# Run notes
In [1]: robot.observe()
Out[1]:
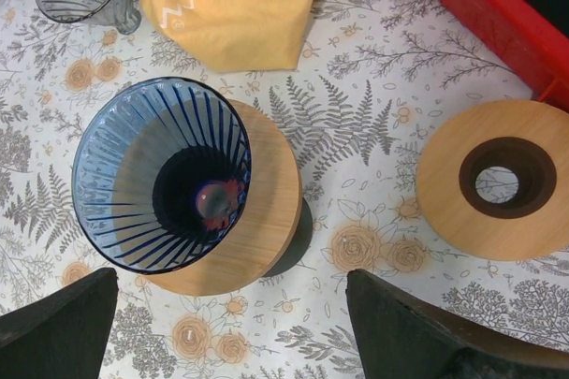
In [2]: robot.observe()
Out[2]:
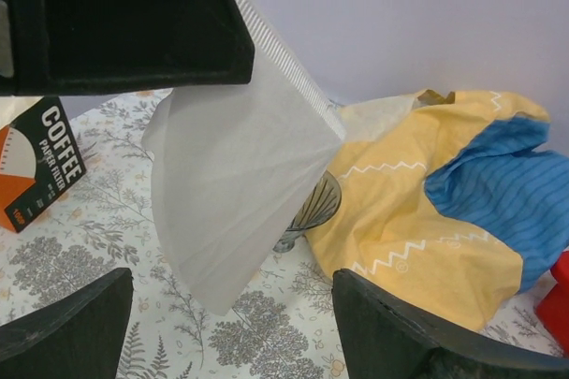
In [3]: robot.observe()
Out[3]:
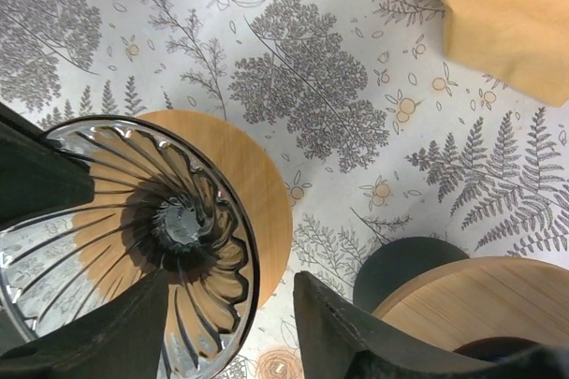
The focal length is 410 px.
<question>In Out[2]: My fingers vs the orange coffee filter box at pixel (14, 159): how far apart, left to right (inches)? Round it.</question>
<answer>left: 10 in</answer>
